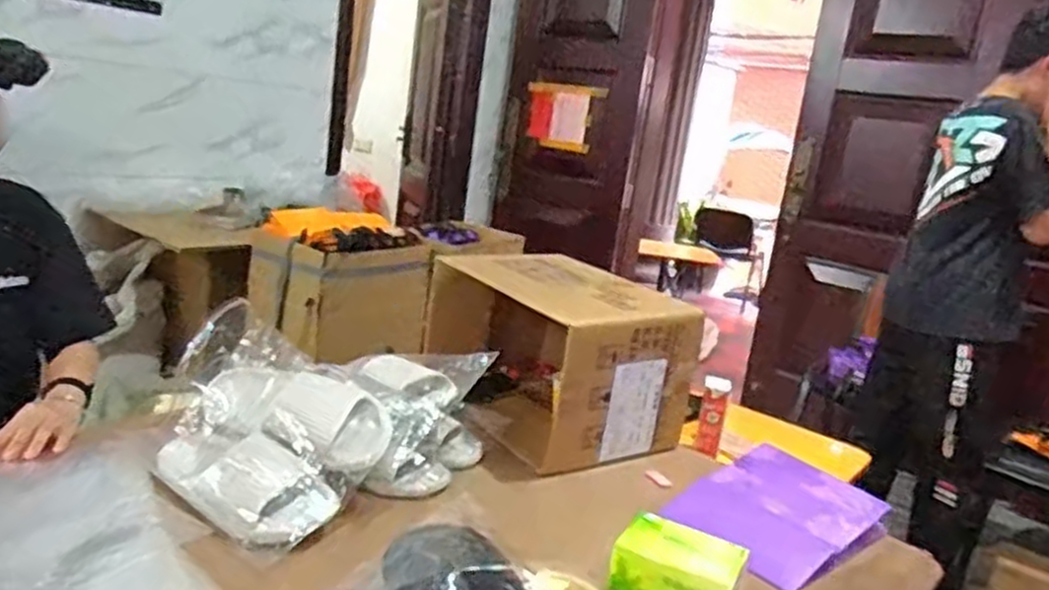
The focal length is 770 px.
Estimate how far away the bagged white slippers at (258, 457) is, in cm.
100.5
